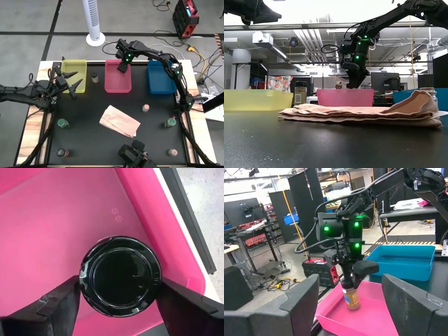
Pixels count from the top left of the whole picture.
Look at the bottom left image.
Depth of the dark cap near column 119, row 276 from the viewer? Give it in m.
I'd say 0.089 m.
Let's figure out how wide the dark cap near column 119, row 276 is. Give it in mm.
About 45 mm across.
